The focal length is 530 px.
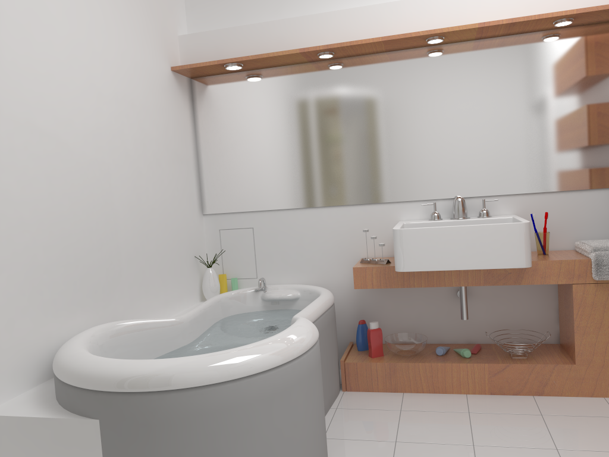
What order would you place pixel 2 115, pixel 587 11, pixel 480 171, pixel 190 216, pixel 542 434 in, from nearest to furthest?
pixel 2 115, pixel 542 434, pixel 587 11, pixel 480 171, pixel 190 216

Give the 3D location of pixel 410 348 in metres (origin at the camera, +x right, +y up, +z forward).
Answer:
(0.59, -0.67, 2.93)

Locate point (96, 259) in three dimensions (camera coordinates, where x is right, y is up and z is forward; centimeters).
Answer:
(-94, -14, 238)

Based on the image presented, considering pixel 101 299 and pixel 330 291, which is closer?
pixel 101 299

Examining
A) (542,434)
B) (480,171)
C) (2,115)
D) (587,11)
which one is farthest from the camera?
(480,171)

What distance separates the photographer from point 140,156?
2786 millimetres

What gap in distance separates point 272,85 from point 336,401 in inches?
75.5

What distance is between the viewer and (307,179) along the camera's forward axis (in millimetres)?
3295

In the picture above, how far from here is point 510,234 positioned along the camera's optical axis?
8.28 feet

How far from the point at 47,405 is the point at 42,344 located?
32 centimetres

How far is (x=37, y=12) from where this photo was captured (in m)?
2.11

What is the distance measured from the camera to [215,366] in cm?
164

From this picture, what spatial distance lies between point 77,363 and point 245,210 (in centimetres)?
181

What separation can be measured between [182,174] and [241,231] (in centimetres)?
53

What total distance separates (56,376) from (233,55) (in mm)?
2122

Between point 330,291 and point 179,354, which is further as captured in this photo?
point 330,291

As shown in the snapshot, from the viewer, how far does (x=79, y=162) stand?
231cm

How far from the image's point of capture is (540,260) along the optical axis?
2679 mm

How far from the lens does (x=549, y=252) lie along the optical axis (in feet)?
9.68

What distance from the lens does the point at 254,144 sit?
3.36m

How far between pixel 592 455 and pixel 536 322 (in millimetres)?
1004

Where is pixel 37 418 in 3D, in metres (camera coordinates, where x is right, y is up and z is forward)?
(-0.86, -0.61, 1.70)

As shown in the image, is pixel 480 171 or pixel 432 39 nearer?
pixel 432 39
